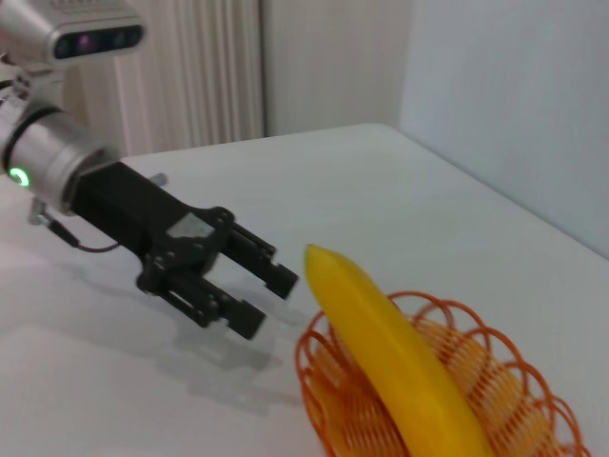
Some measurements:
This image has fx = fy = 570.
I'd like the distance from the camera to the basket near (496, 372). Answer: I'd estimate 33.0 cm.
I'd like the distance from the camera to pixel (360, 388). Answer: I'd estimate 34.6 cm.
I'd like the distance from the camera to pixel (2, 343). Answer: I'd estimate 39.2 cm.
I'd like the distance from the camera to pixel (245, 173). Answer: I'd estimate 63.8 cm.
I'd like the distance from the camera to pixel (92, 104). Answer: I'd estimate 153.3 cm.
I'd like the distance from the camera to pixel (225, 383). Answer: I'd estimate 35.9 cm.
